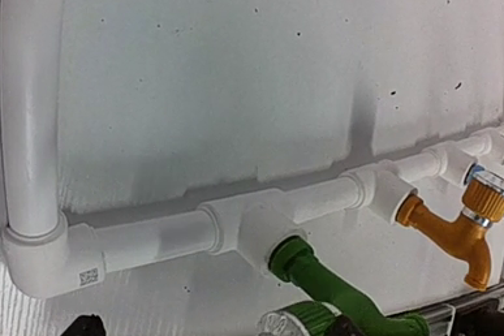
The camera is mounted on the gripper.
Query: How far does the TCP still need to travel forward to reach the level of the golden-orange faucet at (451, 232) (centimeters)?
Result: The forward distance from the fingertips along the gripper's axis to the golden-orange faucet at (451, 232) is 17.2 cm.
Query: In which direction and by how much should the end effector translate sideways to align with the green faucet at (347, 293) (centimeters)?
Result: To be in line with the green faucet at (347, 293), the fingertips should slide 6.8 cm right.
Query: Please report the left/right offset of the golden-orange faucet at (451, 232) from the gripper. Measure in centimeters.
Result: Taken left-right from the claw, the golden-orange faucet at (451, 232) is located 18.0 cm right.
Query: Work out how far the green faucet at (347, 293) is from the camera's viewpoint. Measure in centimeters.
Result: The distance from the camera to the green faucet at (347, 293) comes out to 21.9 cm.
